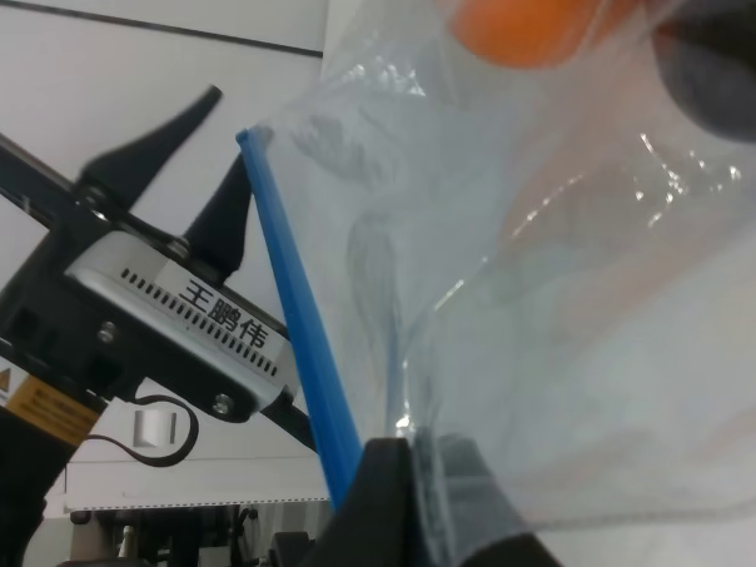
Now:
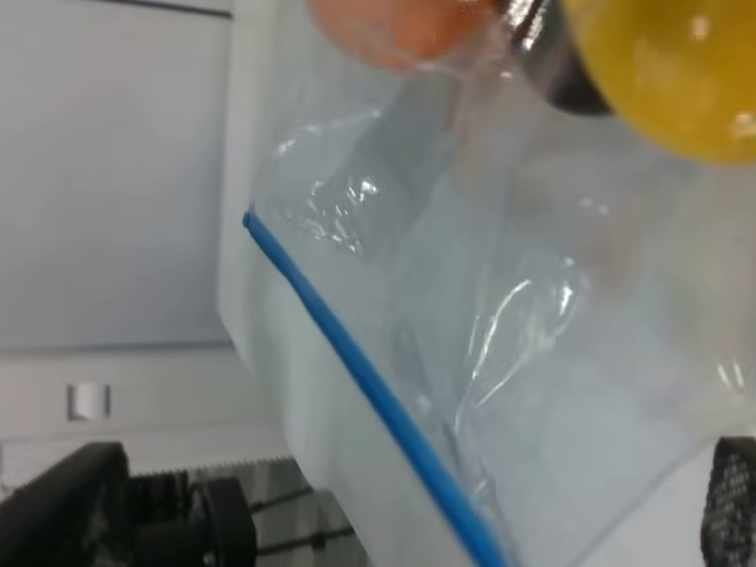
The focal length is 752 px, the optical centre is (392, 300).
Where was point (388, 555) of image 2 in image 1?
out of view
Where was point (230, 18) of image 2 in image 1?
[326, 60]
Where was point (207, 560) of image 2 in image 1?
out of view
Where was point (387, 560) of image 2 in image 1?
out of view
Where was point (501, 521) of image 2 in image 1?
out of view
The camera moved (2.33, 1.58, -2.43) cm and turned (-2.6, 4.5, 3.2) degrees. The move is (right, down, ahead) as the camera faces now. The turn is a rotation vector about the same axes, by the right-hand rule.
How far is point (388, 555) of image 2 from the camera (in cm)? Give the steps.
Same point in image 1: out of view, so can't triangulate
Estimated depth ≈ 43.4 cm
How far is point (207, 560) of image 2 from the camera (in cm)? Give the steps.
Same point in image 1: out of view, so can't triangulate
Estimated depth ≈ 58.7 cm
